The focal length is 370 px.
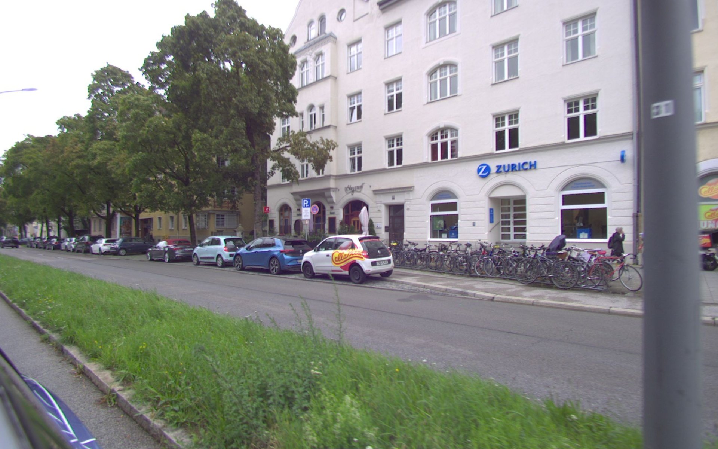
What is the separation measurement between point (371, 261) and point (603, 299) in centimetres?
626

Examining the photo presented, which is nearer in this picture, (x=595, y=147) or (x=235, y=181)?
(x=595, y=147)

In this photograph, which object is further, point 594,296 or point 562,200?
point 562,200

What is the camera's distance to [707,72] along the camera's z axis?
141cm

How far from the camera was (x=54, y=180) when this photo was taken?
43.3m

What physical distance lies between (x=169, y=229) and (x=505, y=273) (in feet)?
145

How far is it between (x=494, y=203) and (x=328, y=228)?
12.0 metres

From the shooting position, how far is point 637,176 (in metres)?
15.2

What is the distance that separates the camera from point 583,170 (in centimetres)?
1654

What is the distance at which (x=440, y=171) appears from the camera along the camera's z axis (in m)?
21.2

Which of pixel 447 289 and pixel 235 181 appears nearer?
pixel 447 289

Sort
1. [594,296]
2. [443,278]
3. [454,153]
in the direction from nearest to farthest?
[594,296], [443,278], [454,153]

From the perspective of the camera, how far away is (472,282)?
11.6 m

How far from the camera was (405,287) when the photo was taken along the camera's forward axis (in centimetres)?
1145

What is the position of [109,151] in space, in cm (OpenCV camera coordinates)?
(-1977, -563, 3029)

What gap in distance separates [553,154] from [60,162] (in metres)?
39.9

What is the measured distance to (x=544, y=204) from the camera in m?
17.6

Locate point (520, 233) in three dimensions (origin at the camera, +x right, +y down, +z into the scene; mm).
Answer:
(10768, 639, 23994)

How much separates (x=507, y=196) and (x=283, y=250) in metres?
11.8

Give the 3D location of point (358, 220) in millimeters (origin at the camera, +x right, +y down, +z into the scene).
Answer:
(362, -192, 25556)

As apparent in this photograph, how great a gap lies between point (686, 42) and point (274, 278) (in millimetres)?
14358

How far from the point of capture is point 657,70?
1526 millimetres

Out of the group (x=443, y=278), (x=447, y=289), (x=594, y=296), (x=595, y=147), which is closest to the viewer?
(x=594, y=296)
